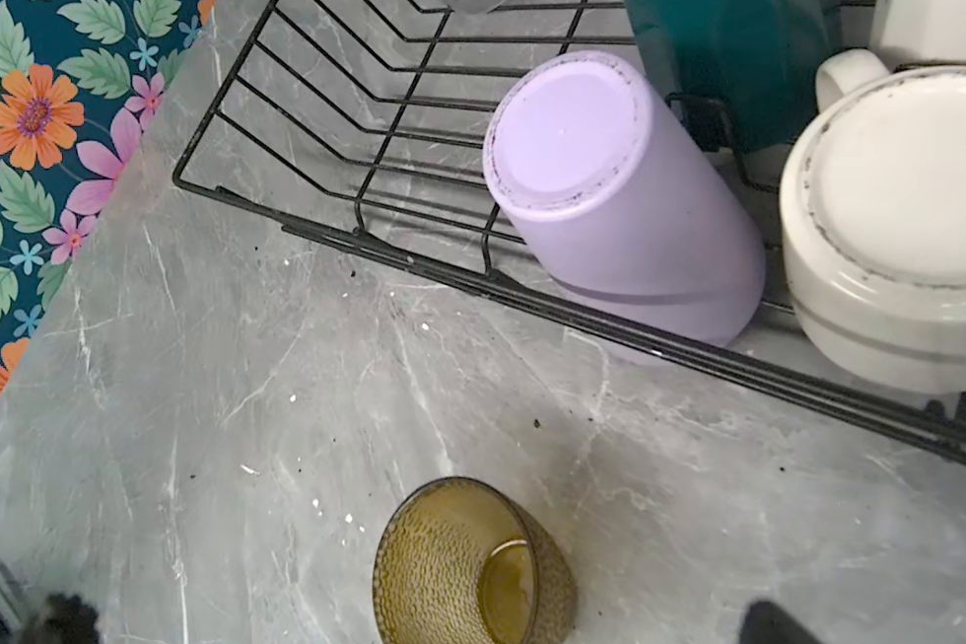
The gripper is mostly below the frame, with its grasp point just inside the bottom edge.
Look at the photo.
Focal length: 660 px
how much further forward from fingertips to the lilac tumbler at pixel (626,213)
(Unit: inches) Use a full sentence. Projected onto the approach axis, the distance from the fingertips to the lilac tumbler at pixel (626,213) comes to 5.2in.
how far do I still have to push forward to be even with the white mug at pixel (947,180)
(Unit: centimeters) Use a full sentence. Along the tool axis, the white mug at pixel (947,180) sits beyond the tool tip by 12.4cm.
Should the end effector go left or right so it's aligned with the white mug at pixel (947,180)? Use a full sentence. In this image, the white mug at pixel (947,180) sits on the gripper's right.
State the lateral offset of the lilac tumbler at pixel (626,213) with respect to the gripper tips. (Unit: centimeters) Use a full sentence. The left/right displacement of the lilac tumbler at pixel (626,213) relative to the tool tip is 7.3cm right.
